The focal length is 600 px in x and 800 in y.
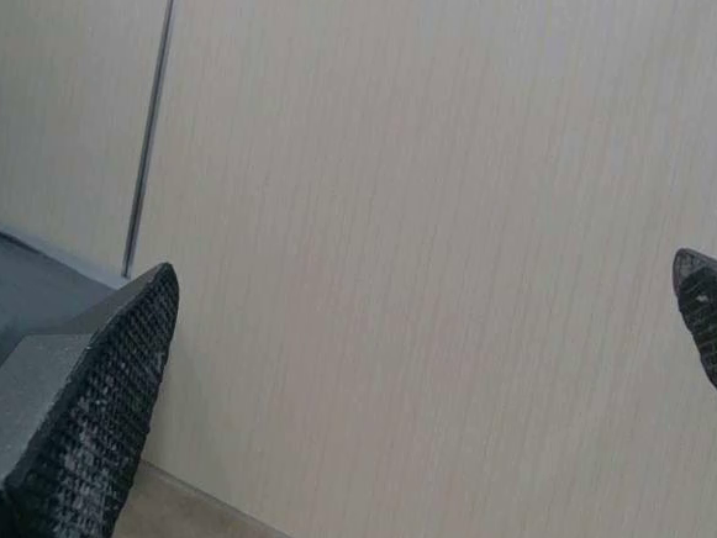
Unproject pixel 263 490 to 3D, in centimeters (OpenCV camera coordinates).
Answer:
(-19.3, 34.2, 124.6)

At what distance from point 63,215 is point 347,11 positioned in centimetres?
72.0

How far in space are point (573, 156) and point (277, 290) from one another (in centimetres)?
59.5

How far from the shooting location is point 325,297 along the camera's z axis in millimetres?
1190

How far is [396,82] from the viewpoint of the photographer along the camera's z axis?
113.2cm

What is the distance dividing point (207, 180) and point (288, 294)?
0.248 metres

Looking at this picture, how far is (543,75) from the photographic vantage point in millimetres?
1055

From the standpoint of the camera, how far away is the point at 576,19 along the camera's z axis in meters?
1.035

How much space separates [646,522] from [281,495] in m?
0.685

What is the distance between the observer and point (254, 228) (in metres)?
1.229

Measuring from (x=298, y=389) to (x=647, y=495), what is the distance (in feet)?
2.158

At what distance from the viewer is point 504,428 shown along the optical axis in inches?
43.18

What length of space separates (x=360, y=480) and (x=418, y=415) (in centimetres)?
15.5

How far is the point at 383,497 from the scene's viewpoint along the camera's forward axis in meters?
1.171

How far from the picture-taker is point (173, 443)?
130.2 cm

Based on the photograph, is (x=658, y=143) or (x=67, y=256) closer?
(x=658, y=143)

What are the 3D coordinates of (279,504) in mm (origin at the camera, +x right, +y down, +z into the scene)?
(-159, 360, 1236)

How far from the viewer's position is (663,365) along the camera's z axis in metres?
1.012

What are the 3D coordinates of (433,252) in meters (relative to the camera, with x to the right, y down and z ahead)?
(0.142, -0.023, 1.124)
